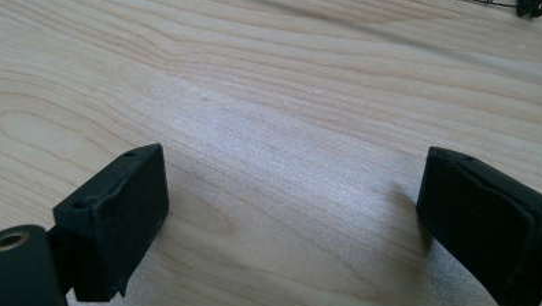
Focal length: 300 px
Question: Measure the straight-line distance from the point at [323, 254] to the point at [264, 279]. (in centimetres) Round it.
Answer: My estimate is 2 cm.

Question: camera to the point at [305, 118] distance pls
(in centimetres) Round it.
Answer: That's 12 cm.

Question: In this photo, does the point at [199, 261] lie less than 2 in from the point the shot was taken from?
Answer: No.

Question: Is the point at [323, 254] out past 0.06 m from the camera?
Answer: Yes.

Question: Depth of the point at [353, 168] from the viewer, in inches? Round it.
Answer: Somewhere near 4 in.

